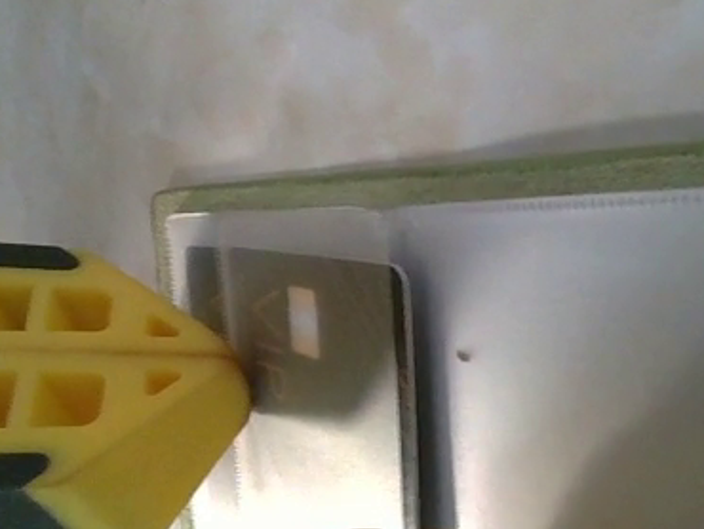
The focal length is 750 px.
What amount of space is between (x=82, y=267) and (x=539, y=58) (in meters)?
0.09

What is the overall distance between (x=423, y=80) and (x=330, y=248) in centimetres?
3.2

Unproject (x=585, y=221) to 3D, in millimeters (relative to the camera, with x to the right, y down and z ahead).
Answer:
(29, -5, 90)

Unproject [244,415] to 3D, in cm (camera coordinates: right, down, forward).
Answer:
(-2.0, 2.9, 14.2)

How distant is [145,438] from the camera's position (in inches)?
4.77

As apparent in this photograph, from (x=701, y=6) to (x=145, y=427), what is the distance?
0.10 m

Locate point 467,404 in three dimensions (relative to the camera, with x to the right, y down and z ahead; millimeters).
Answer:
(17, 20, 108)

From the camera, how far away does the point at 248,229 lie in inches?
5.60

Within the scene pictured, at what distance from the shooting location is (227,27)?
0.469 feet

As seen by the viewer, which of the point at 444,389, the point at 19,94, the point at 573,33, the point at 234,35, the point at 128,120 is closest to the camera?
the point at 573,33

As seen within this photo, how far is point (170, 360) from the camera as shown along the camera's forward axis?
131mm

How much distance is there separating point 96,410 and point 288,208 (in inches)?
1.87

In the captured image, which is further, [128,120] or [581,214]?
[128,120]

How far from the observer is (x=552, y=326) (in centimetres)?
9.5

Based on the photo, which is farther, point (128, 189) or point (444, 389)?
point (128, 189)

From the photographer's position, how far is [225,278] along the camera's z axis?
15.0 centimetres

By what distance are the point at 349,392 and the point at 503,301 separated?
3.6 cm

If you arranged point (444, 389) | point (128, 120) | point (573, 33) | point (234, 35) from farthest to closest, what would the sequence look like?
point (128, 120)
point (234, 35)
point (444, 389)
point (573, 33)

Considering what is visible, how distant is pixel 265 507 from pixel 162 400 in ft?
0.13

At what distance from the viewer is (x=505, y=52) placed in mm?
96

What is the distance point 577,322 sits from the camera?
0.304 ft

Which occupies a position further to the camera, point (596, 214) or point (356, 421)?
point (356, 421)

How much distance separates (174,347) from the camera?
133 mm
